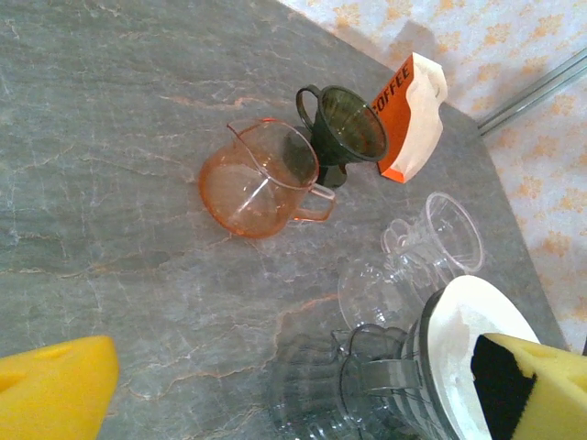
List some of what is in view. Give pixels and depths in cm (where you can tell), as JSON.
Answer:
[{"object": "grey ribbed glass dripper", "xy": [367, 380]}, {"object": "white coffee filter", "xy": [468, 344]}, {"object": "coffee bag", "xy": [413, 115], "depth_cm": 49.7}, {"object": "clear glass dripper", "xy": [431, 247]}, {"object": "dark green dripper", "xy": [344, 124], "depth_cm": 45.6}, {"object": "orange glass jug", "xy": [261, 179]}]

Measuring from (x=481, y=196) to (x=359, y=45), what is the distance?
38.7cm

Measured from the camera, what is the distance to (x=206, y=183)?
0.363 metres

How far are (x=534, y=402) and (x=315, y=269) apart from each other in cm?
32.9

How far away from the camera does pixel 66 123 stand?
1.028 feet

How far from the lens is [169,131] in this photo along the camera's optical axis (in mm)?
371

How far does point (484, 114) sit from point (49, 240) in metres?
0.966

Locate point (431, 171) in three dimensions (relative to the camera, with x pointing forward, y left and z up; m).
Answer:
(0.650, -0.257, 0.089)

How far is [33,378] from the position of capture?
0.070 m

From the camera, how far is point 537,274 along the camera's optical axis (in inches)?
27.88

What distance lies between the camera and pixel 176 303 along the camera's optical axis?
0.298 metres

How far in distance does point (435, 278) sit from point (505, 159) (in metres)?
0.536

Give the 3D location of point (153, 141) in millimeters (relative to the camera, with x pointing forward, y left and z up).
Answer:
(355, 134, 78)

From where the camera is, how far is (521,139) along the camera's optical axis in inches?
33.54

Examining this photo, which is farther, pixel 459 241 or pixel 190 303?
pixel 459 241

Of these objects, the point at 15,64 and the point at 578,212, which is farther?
the point at 578,212

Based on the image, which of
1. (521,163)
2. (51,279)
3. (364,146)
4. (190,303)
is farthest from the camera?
(521,163)

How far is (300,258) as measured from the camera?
15.47 inches
